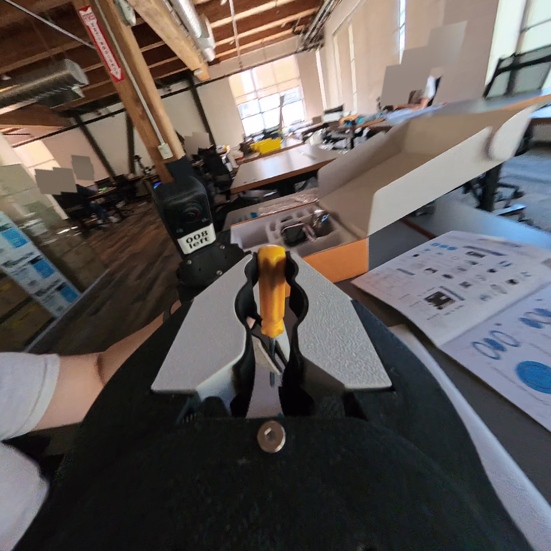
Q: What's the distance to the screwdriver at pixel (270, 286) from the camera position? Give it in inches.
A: 5.5 in.
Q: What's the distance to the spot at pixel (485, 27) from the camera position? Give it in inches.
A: 110.5 in.
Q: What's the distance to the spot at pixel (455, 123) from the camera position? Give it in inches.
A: 20.7 in.
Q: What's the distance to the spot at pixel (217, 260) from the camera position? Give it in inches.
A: 9.9 in.
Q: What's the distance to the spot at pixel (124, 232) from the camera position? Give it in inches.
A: 188.5 in.
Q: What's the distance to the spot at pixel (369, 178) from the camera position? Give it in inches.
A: 26.1 in.
